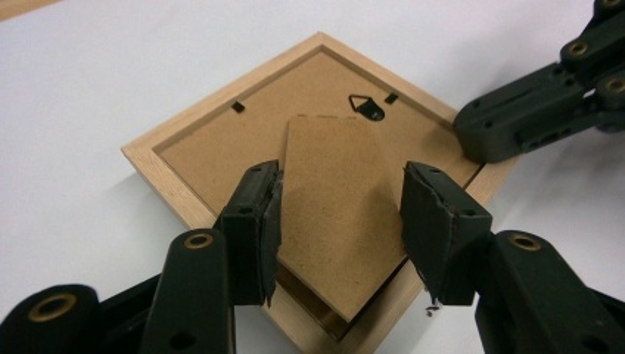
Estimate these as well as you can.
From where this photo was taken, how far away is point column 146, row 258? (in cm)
13.6 cm

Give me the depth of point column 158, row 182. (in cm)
12.1 cm

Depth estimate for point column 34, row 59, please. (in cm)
20.4 cm

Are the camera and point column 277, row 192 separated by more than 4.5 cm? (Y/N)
Y

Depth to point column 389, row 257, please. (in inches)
3.9 in

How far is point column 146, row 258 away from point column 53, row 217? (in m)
0.051 m

